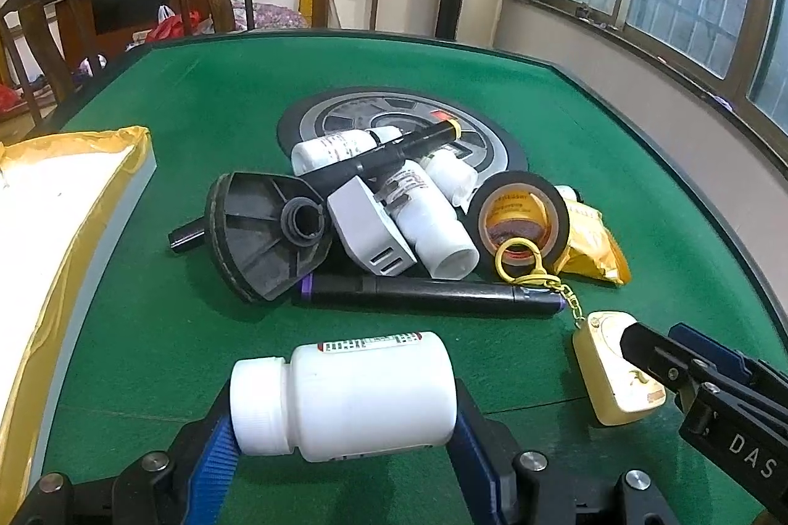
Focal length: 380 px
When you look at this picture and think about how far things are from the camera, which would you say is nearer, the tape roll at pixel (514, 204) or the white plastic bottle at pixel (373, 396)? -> The white plastic bottle
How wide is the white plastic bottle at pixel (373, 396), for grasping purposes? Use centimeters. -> 3.1 centimeters
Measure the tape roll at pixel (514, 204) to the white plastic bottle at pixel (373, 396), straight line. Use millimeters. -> 142 millimeters
